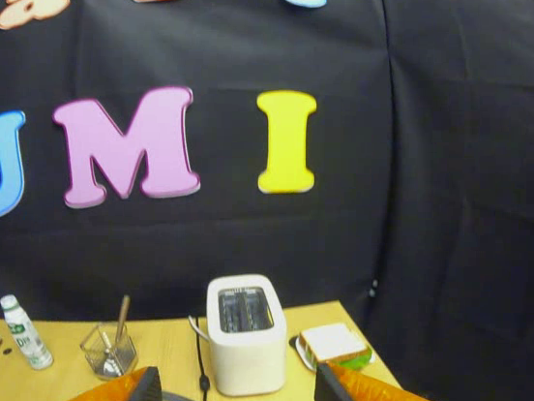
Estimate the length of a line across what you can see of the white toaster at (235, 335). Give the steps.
Physical span: about 12.4 cm
Edges: (207, 338), (286, 332)
Span in the image = sqrt((286 - 207)^2 + (338 - 332)^2) = 79 px
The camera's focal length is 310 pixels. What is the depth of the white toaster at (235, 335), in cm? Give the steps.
Depth = focal length * physical span / span in the image = 310 * 12.4 / 79 = 48.7 cm
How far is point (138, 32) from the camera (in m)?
0.642
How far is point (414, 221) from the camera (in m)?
0.853
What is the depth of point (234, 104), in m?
0.752
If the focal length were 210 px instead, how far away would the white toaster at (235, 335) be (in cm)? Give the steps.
Depth = focal length * physical span / span in the image = 210 * 12.4 / 79 = 33.0 cm
